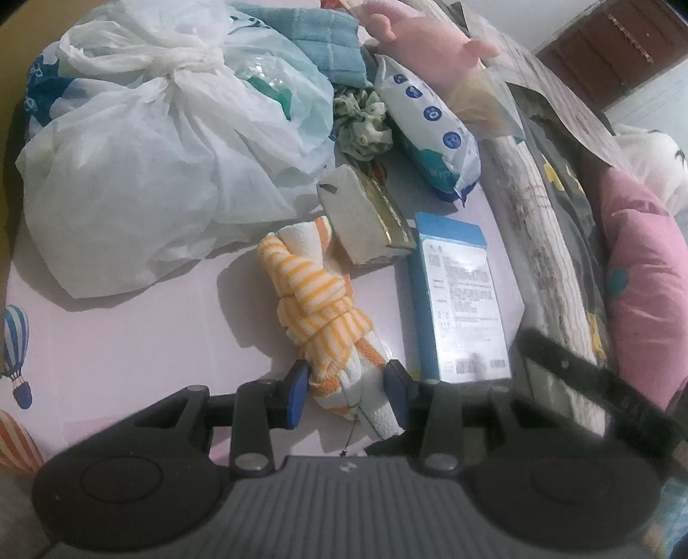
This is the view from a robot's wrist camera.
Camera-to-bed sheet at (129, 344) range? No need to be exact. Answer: 146 mm
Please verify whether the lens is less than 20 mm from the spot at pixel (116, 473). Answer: no
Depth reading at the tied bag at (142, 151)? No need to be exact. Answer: 100 mm
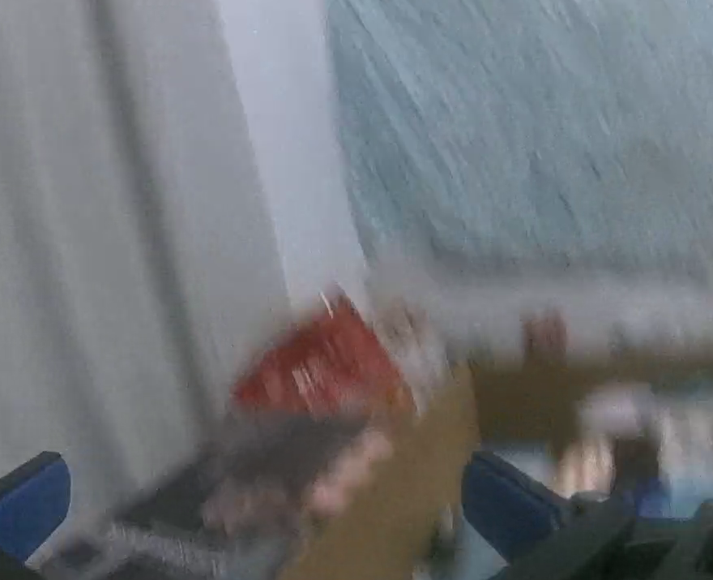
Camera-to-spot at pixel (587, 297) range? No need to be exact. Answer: 1802 mm
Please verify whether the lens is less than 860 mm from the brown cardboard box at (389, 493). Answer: yes
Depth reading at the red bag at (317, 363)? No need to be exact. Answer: 1522 mm
